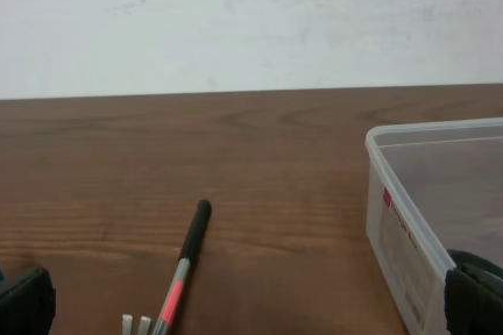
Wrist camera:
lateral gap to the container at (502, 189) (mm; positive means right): +233
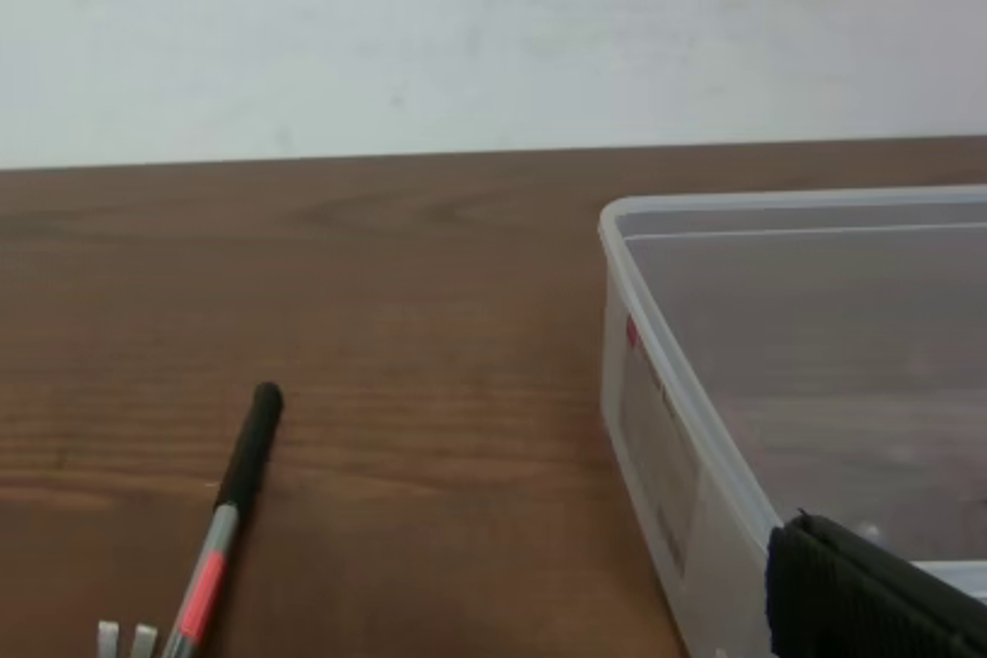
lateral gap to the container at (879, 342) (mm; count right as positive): +225
